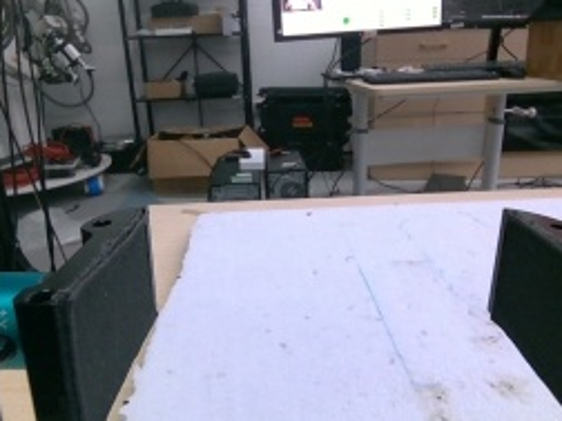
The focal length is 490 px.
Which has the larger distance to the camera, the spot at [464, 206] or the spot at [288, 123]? the spot at [288, 123]
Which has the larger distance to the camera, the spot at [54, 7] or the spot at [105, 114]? the spot at [105, 114]
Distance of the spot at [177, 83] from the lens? ~2.93 m
